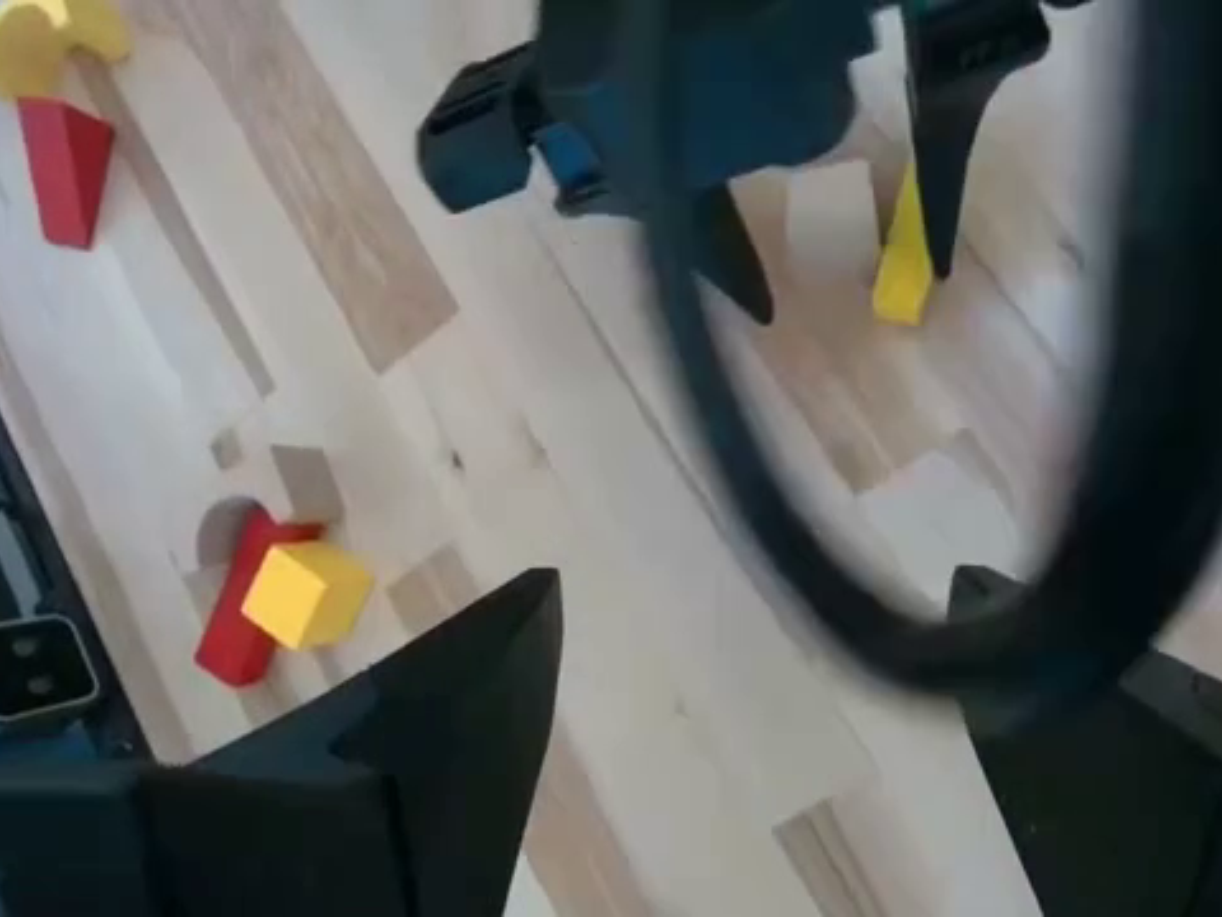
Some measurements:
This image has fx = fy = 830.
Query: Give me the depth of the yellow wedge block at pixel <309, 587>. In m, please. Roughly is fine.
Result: 0.31 metres.
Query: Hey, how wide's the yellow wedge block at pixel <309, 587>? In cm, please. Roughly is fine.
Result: It's about 4 centimetres across.
